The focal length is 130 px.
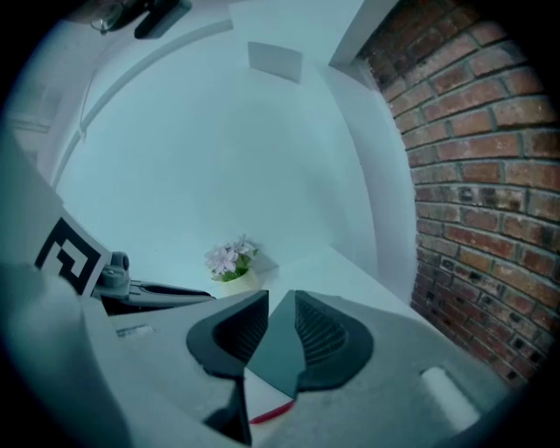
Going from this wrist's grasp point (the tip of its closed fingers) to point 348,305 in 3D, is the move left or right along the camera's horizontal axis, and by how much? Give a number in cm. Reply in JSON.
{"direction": "right", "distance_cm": 5.1}

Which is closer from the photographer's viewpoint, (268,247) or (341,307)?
(341,307)

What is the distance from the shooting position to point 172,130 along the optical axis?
402 millimetres

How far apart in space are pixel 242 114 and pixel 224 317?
2.027 ft

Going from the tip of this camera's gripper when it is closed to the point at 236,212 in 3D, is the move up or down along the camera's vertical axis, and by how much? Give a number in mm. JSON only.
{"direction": "up", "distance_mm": 101}

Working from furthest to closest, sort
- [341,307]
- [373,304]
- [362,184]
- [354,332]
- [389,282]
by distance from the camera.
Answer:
1. [389,282]
2. [362,184]
3. [373,304]
4. [341,307]
5. [354,332]

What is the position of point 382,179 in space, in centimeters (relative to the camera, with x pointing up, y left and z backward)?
(14.6, -32.8, -35.5)

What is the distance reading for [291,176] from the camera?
1.577 feet

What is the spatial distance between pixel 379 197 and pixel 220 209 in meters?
0.560

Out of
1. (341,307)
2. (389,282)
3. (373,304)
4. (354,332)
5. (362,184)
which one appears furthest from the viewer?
(389,282)

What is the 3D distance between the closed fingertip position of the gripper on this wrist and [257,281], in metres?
0.379

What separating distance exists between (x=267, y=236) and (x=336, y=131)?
456mm

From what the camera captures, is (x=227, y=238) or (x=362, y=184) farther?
(x=227, y=238)

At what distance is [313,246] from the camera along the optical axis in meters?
0.536

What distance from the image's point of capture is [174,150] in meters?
0.421

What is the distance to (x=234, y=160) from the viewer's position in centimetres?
45.4

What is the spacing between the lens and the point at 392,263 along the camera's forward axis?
0.415 metres

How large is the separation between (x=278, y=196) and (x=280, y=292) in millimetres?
334

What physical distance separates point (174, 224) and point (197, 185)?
0.198 metres

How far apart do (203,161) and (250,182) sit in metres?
0.210

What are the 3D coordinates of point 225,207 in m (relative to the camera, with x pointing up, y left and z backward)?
(0.065, 0.213, -0.482)

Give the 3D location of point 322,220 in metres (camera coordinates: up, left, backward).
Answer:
(0.019, -0.166, -0.519)

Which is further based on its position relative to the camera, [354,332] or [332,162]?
[332,162]

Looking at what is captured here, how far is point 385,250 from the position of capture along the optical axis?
0.402m

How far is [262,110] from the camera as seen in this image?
426 mm

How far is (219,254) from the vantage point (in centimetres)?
35.7

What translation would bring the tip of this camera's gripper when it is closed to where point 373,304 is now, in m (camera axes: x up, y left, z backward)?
(-0.118, -0.206, -0.121)
